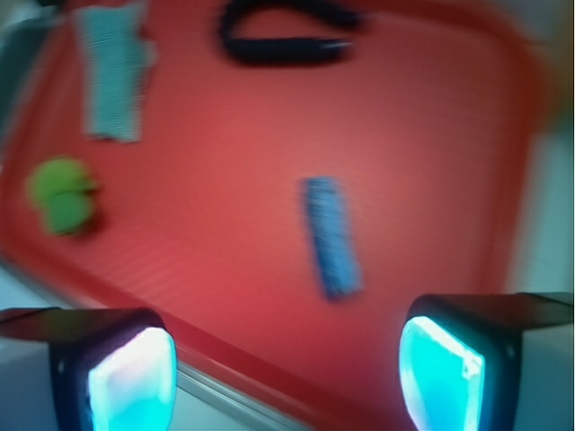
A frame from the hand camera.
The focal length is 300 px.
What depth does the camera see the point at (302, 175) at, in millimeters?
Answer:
208 millimeters
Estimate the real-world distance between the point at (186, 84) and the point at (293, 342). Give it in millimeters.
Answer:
209 millimeters
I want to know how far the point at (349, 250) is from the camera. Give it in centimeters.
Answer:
19.4 centimeters
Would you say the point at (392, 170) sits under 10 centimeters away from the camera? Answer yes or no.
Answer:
No
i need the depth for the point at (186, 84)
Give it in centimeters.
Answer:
23.2 centimeters
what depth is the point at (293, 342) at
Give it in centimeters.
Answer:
19.1 centimeters
